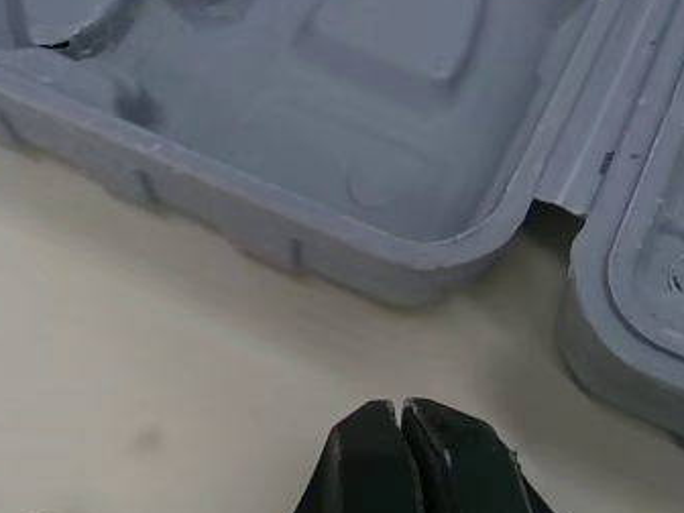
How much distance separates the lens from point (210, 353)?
122 millimetres

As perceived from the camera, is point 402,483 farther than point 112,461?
No

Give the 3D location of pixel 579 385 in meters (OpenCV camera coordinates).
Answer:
(0.035, 0.019, 0.119)

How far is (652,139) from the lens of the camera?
11.8 centimetres

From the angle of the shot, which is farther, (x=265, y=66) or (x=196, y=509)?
(x=265, y=66)

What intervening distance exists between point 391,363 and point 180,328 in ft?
0.109

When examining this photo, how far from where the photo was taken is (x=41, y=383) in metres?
0.119

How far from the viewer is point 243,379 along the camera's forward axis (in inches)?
4.73

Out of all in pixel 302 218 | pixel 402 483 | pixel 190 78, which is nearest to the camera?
pixel 402 483

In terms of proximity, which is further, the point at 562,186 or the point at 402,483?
the point at 562,186

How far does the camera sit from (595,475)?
11.3 cm

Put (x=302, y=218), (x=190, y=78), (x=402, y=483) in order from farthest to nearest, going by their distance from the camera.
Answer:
(x=190, y=78), (x=302, y=218), (x=402, y=483)

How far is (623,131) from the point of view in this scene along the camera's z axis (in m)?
0.120

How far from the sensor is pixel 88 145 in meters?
0.121

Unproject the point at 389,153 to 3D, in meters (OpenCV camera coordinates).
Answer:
(0.008, -0.017, 0.139)

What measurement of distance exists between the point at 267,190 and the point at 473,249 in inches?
1.14

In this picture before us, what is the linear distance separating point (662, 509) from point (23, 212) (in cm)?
11.0

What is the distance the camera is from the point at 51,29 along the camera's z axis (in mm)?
146

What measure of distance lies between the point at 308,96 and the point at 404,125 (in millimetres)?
18

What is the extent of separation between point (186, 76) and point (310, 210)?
0.050 m

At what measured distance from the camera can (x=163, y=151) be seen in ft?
0.374

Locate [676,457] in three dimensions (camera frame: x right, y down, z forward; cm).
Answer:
(4.8, 2.9, 11.4)
